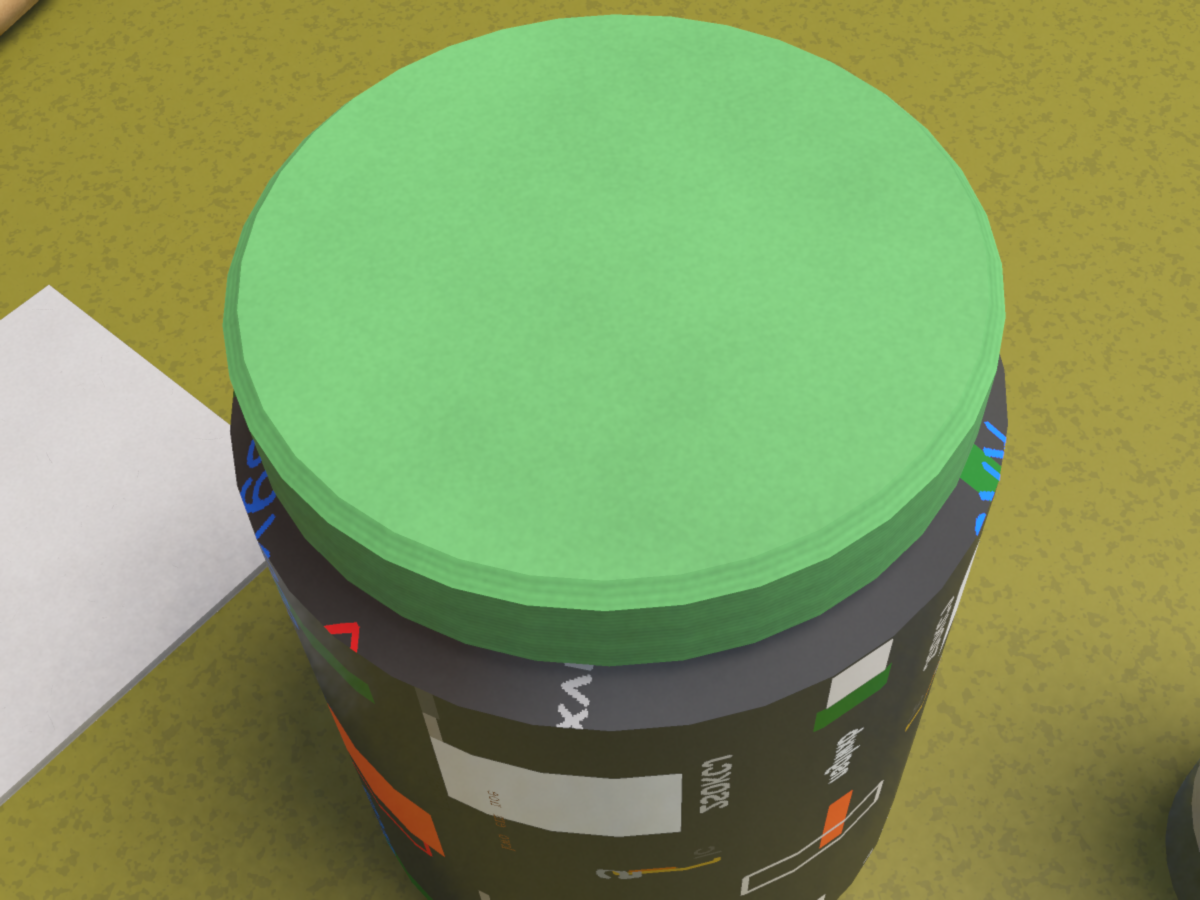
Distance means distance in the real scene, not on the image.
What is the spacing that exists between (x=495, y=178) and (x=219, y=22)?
229 millimetres

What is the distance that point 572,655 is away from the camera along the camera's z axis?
0.466ft

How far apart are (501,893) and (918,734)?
8.6 centimetres

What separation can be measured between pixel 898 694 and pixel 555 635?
51 mm

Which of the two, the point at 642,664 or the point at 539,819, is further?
the point at 539,819

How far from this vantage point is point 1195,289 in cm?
30.4

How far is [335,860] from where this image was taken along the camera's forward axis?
241 millimetres

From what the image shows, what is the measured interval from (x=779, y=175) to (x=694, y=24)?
2.7 cm

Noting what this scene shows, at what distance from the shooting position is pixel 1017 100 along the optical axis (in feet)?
1.108

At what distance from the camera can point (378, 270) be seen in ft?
0.512

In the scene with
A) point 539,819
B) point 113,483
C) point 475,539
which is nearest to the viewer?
point 475,539

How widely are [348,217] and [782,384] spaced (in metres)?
0.051

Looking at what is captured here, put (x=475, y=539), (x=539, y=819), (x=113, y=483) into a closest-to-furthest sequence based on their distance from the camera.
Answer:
1. (x=475, y=539)
2. (x=539, y=819)
3. (x=113, y=483)

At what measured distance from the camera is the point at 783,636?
147 mm

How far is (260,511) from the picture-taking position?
0.530 ft

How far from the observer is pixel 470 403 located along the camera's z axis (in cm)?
14.6

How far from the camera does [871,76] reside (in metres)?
0.344

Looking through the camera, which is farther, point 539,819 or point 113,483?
point 113,483

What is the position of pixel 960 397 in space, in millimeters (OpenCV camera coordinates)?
(35, -5, 144)

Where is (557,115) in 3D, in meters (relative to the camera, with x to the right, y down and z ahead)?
(-0.005, -0.038, 0.169)

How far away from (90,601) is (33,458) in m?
0.036

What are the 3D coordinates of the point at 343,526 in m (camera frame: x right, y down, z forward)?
(-0.024, 0.007, 0.140)

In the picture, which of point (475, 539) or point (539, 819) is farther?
point (539, 819)
